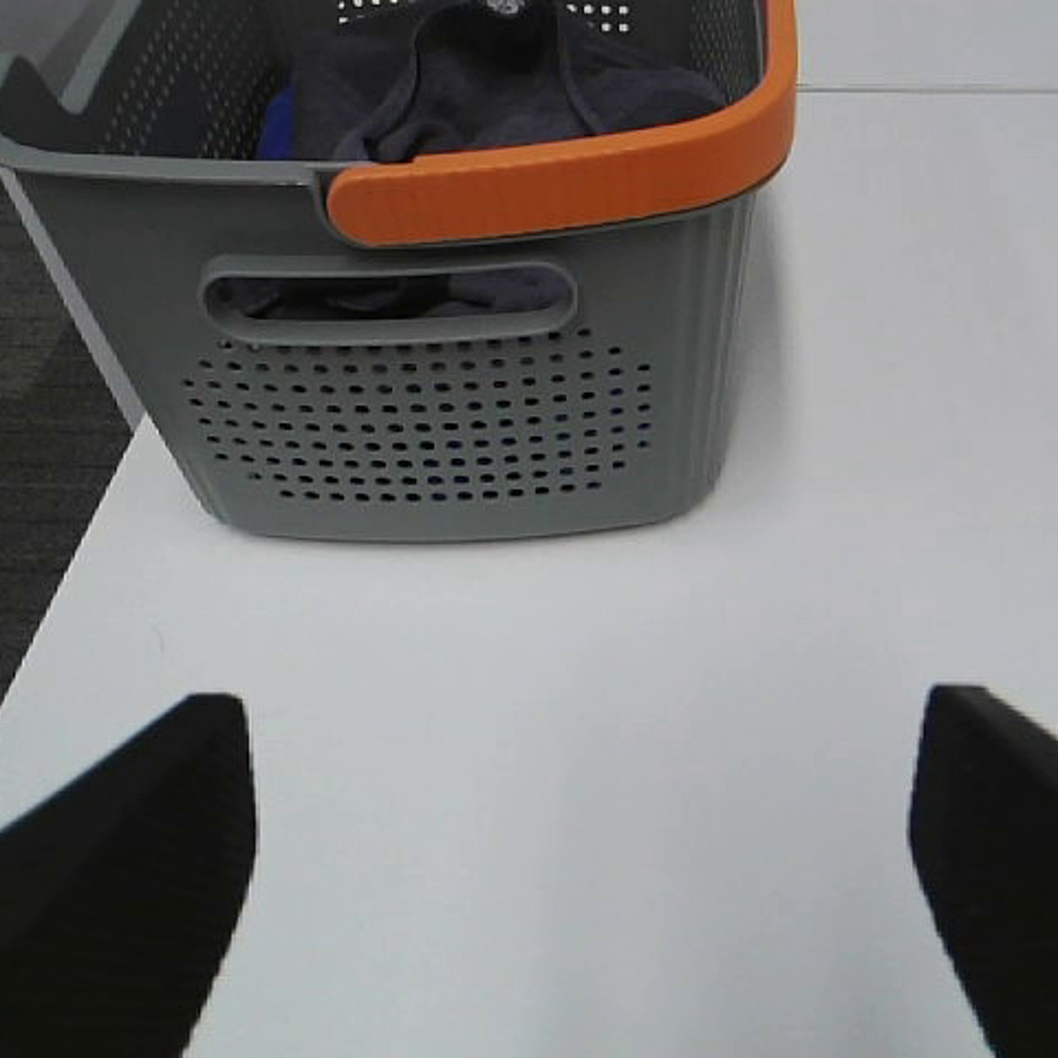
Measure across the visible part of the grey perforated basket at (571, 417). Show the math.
Actual size ≈ 22.1 cm
Opposite edges: (71, 270), (741, 270)
Size in the image = 741 − 71 = 670 px
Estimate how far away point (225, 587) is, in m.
0.45
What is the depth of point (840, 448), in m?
0.49
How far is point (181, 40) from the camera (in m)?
0.51
